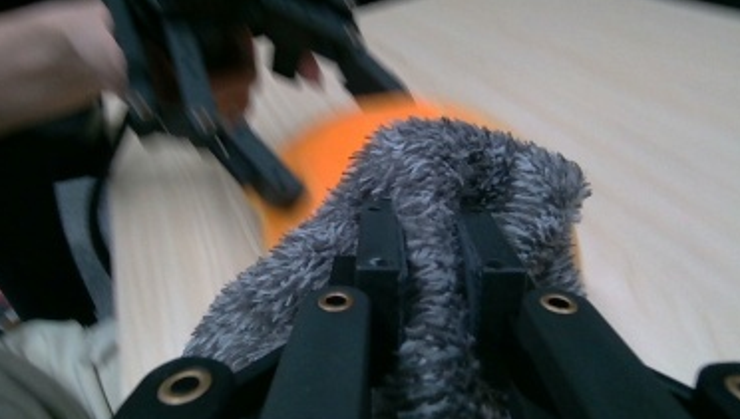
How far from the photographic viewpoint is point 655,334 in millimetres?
194

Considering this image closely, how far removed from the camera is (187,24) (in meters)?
0.177

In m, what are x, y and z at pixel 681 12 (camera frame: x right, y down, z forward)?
(0.334, -0.212, 0.451)

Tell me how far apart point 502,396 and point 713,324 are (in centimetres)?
17.7

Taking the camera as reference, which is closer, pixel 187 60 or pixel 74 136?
pixel 187 60

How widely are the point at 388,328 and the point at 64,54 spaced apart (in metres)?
0.277

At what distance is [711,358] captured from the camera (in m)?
0.184

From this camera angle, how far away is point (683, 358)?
0.607ft

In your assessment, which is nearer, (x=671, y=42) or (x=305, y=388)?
(x=305, y=388)

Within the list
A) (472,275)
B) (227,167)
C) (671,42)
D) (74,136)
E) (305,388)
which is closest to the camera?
(305,388)

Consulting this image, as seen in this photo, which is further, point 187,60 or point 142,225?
point 142,225

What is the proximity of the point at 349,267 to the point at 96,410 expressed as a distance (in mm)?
294

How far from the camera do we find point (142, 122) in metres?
0.156

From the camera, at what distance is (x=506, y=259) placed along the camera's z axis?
7.3 centimetres

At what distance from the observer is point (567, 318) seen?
65 mm

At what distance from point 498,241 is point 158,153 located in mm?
349

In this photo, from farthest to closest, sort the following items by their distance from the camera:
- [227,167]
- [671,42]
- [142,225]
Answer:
[671,42]
[142,225]
[227,167]

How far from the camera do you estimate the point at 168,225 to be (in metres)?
0.292

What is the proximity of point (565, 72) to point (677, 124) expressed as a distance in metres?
0.109

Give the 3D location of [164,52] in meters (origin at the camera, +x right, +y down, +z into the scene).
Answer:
(-0.087, -0.066, 0.181)

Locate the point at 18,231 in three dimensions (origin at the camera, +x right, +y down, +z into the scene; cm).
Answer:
(-30.5, 1.9, 37.9)

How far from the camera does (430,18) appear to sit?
52.0 centimetres

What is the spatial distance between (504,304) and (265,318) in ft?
0.149
